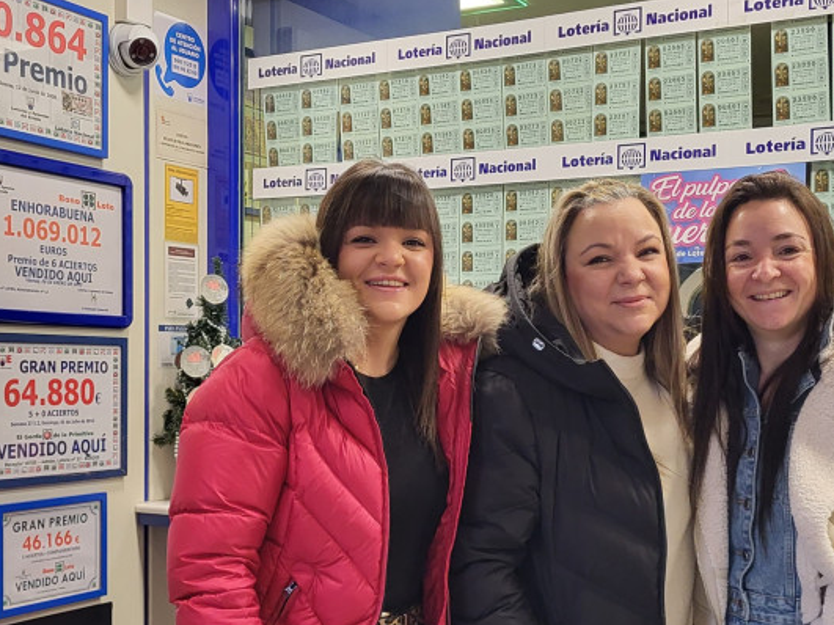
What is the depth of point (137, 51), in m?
2.982
